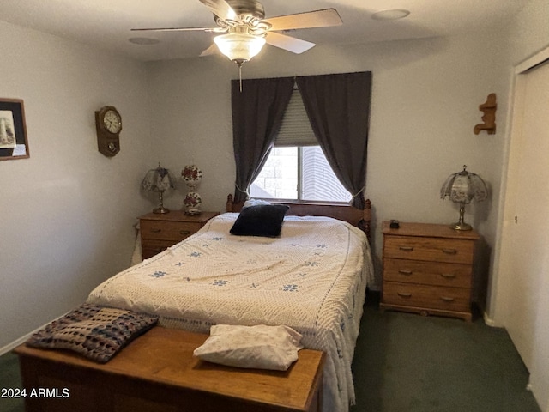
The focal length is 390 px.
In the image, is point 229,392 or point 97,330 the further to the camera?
point 97,330

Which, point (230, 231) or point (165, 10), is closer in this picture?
point (165, 10)

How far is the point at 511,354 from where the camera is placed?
2705 millimetres

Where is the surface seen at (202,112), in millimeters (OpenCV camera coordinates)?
(-751, -965, 4090)

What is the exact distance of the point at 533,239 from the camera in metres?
2.52

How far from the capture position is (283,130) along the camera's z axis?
12.6ft

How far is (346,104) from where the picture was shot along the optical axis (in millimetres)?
3613

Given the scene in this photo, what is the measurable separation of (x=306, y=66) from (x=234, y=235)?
172cm

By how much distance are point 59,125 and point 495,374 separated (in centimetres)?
363

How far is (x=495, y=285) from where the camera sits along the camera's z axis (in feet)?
10.1

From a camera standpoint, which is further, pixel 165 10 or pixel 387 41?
pixel 387 41

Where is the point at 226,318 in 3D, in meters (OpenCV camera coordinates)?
(-0.24, 0.57, 2.02)

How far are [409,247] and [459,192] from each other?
60cm

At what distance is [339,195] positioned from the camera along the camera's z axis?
3863 mm

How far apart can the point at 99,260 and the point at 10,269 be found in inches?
35.6

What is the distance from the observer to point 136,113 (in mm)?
4086

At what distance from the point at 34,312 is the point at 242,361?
2.22 metres

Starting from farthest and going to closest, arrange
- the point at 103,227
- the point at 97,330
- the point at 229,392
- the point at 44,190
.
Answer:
the point at 103,227
the point at 44,190
the point at 97,330
the point at 229,392

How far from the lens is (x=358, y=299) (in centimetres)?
261

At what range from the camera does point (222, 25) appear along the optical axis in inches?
81.0

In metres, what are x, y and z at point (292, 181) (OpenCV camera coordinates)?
(0.19, -0.25, 3.98)

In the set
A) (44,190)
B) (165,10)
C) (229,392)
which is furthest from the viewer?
(44,190)

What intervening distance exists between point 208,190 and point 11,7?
225cm
